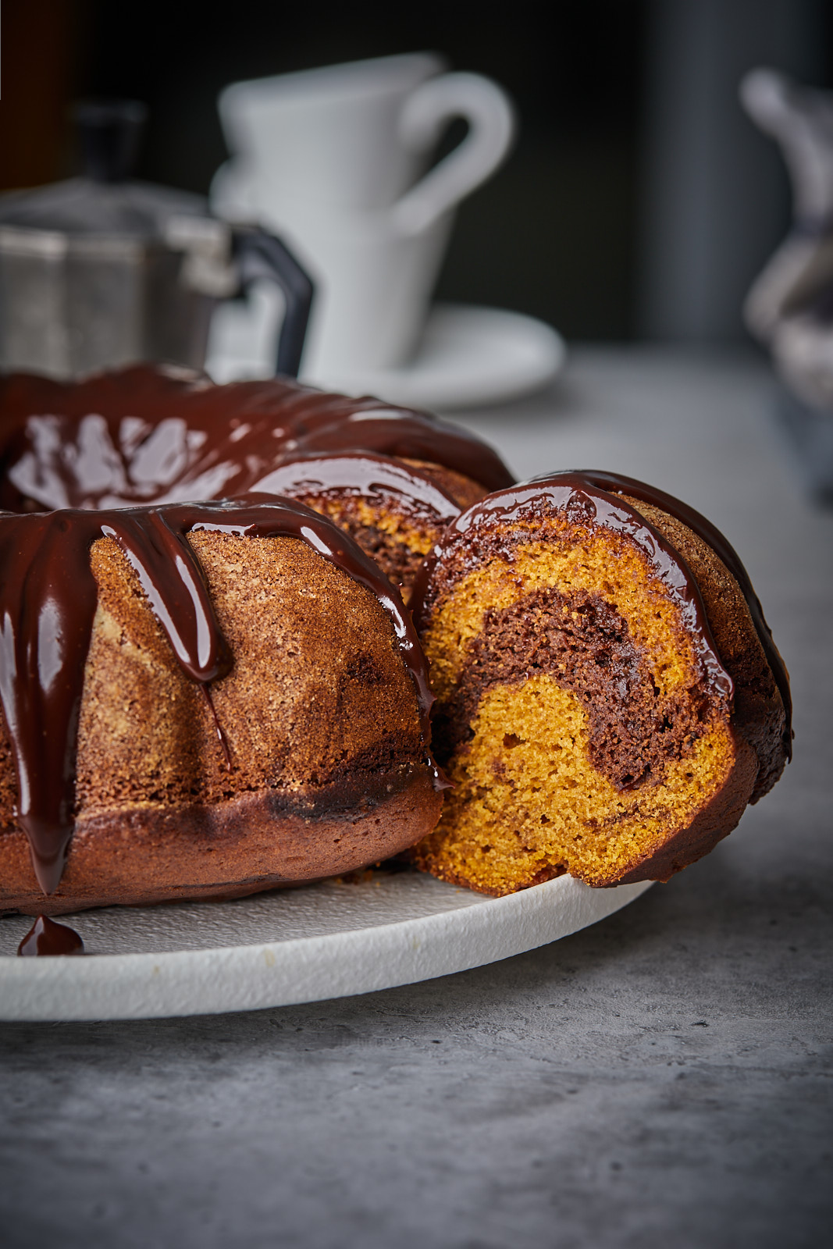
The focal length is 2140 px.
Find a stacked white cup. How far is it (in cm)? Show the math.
Position in the image: (361, 190)
Edges: (346, 382), (371, 60)
Size in pixels = √((371 - 346)² + (382 - 60)²) = 323 px
Actual size ≈ 11.4 cm
Depth = focal length · actual size / size in pixels = 2140 · 11.4 / 323 = 75.5 cm
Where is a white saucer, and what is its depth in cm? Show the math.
Position in the image: (441, 361)
Edges: (211, 374), (564, 354)
Size in pixels = √((564 - 211)² + (374 - 354)²) = 354 px
Actual size ≈ 13.2 cm
Depth = focal length · actual size / size in pixels = 2140 · 13.2 / 354 = 79.8 cm
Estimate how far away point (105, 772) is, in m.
0.406
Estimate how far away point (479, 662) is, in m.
0.437
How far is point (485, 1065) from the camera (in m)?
0.404
